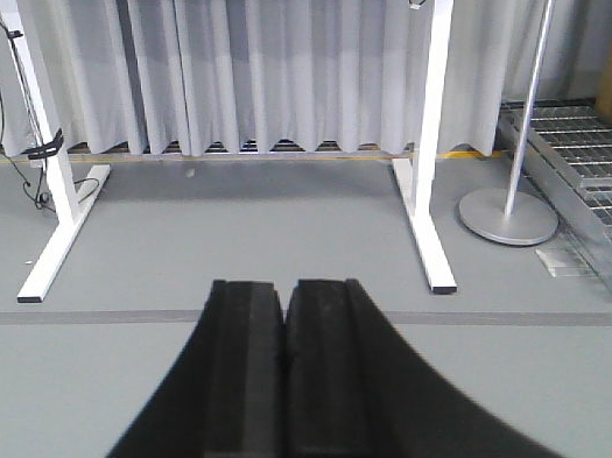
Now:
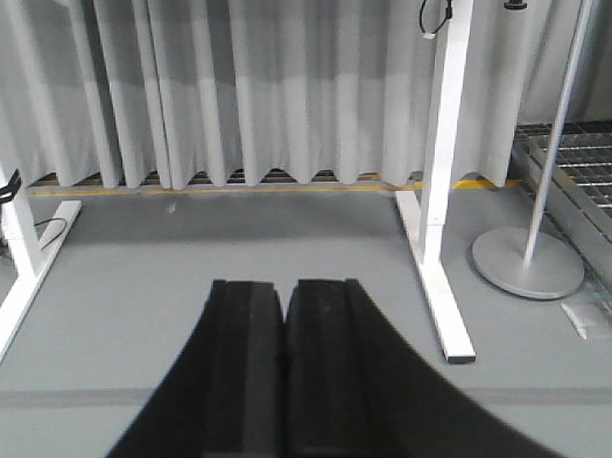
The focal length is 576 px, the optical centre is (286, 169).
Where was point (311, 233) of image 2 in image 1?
[316, 194]
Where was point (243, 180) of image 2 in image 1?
[255, 149]
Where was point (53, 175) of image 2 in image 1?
[84, 144]
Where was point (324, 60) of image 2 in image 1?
[329, 39]
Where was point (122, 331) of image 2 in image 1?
[151, 268]
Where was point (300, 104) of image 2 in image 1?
[306, 78]
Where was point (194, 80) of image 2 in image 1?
[212, 57]
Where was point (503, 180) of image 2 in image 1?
[489, 149]
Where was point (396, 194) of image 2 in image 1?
[393, 161]
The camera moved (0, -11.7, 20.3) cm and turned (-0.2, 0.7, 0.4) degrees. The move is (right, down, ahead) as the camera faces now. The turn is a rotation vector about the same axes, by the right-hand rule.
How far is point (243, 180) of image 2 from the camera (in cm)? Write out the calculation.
Match in image 1: (255, 149)
Lens distortion: small
Corrected for the turn = (255, 149) rotated by (0.2, -0.7, -0.4) degrees = (248, 147)
Disparity in y = 147 − 180 = -33 px
Pixels from centre = 147 − 169 = -22 px
Depth = (focal length × move down − pixels from centre × move ahead) / disparity = (576 × (-11.7) − (-22) × 20.3) / (-33) = (-6739.2 − (-446.6)) / (-33) = -6292.6 / (-33) = 190.7 cm
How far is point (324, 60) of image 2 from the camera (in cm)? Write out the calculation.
Match in image 1: (329, 39)
Lens distortion: small
Corrected for the turn = (329, 39) rotated by (0.2, -0.7, -0.4) degrees = (321, 37)
Disparity in y = 37 − 60 = -23 px
Pixels from centre = 37 − 169 = -132 px
Depth = (focal length × move down − pixels from centre × move ahead) / disparity = (576 × (-11.7) − (-132) × 20.3) / (-23) = (-6739.2 − (-2679.6)) / (-23) = -4059.6 / (-23) = 176.5 cm
